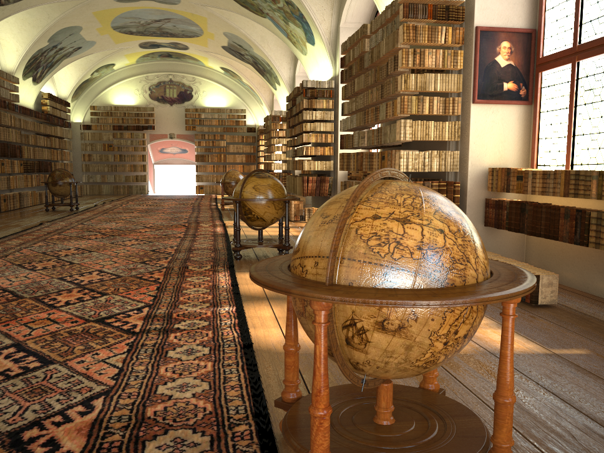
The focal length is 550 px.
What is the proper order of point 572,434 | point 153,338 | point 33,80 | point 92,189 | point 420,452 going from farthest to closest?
point 92,189, point 33,80, point 153,338, point 572,434, point 420,452

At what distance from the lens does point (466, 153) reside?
25.0ft

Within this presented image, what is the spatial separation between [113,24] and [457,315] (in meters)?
23.8

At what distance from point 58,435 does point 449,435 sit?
2010mm

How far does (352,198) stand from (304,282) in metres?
0.40

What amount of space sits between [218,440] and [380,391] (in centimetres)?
92

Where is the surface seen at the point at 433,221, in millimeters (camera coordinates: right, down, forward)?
(528, -21, 2223)

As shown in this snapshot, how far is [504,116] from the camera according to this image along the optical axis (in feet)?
24.9

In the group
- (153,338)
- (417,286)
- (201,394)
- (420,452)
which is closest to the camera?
(417,286)

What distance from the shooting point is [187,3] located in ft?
65.9

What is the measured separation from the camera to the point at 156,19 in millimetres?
22753

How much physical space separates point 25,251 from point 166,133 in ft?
75.8

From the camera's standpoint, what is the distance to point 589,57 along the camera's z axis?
6.37 meters

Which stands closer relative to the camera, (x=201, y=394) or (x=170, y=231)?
(x=201, y=394)

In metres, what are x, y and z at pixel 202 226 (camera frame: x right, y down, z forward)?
(-2.45, -0.01, 13.64)

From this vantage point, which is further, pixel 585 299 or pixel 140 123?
pixel 140 123

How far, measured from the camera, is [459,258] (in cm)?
220

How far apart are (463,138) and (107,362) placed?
5.65 meters

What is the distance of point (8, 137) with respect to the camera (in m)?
19.9

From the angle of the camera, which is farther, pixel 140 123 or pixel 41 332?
pixel 140 123

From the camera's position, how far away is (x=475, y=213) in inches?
301

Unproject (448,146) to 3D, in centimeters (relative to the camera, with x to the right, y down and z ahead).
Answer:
(211, -114, 798)

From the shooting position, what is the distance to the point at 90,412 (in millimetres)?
3198
